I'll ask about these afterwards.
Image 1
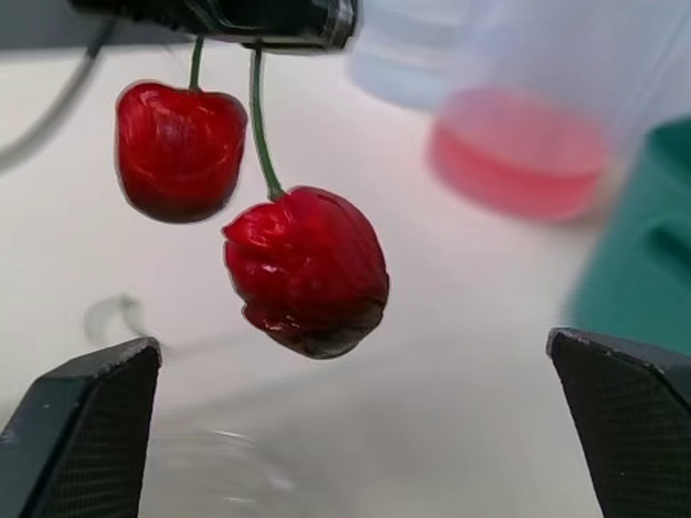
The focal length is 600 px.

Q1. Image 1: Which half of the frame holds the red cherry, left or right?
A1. left

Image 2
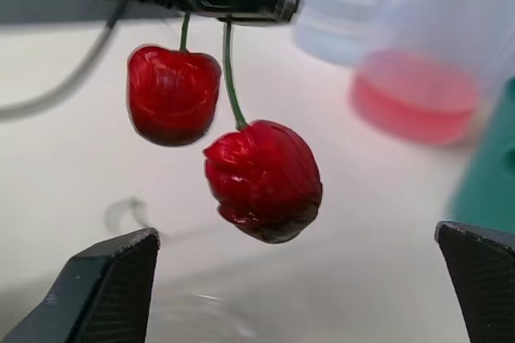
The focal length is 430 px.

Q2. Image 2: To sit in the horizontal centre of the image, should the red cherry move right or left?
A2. right

